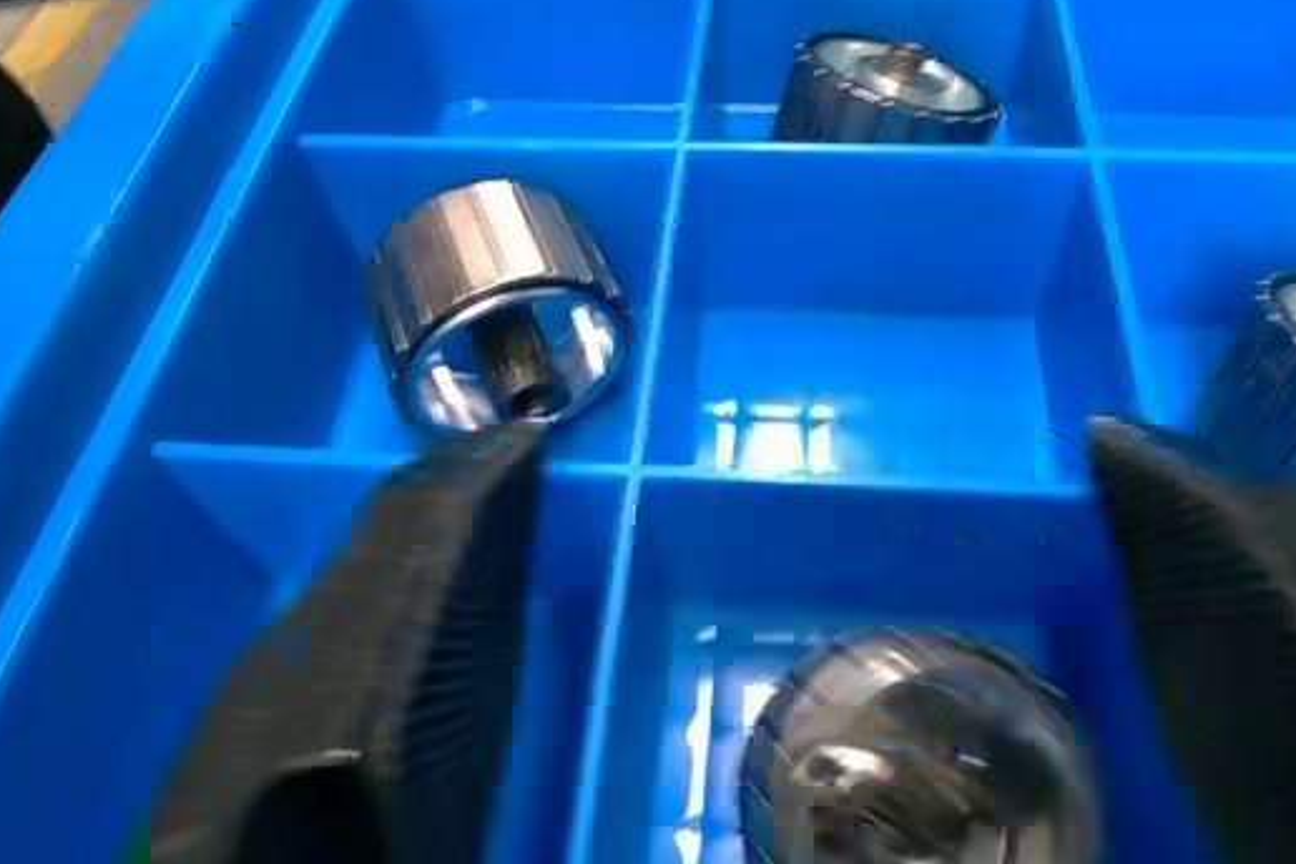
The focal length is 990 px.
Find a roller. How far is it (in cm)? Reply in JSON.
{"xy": [915, 782], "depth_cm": 9.8}
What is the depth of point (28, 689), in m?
0.09
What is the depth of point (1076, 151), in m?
0.13
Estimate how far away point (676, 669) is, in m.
0.13
